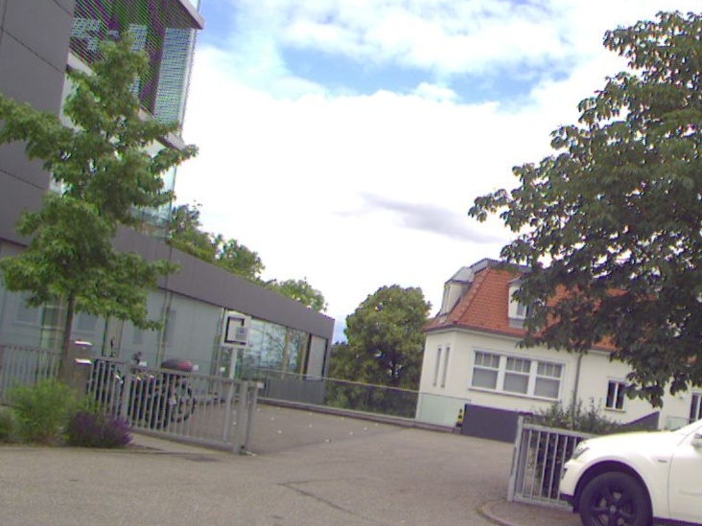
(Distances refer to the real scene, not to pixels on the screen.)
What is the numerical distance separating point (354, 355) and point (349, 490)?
60.3m

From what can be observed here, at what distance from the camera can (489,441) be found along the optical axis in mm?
27980

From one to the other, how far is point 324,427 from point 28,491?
1637 cm

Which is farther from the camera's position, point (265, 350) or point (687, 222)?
point (265, 350)

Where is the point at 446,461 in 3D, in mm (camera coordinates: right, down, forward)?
(1914, 3838, 18694)

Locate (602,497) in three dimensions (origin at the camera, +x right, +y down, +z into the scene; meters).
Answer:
(2.72, 2.43, 9.81)

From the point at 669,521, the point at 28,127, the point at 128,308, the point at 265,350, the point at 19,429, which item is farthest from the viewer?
the point at 265,350

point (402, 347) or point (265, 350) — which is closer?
point (265, 350)

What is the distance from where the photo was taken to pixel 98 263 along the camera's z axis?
13.7 meters

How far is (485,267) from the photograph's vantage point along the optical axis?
135ft

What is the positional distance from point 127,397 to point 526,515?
25.0 ft

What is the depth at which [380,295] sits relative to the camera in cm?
7294

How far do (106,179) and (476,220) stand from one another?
17.5ft

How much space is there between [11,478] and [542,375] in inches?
1274

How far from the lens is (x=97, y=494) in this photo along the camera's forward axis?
8905 millimetres

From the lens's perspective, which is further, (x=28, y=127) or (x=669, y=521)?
(x=28, y=127)

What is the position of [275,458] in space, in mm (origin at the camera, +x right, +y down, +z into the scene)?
(-1168, 2994, 15122)

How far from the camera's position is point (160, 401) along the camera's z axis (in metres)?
17.3

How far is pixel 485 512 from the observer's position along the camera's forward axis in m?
10.9

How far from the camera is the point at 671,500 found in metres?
8.89

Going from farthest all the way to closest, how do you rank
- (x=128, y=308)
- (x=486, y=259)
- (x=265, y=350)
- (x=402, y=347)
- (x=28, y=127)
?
(x=402, y=347) > (x=486, y=259) > (x=265, y=350) > (x=128, y=308) > (x=28, y=127)

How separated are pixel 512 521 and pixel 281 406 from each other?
2104cm

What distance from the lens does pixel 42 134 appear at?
1328 centimetres
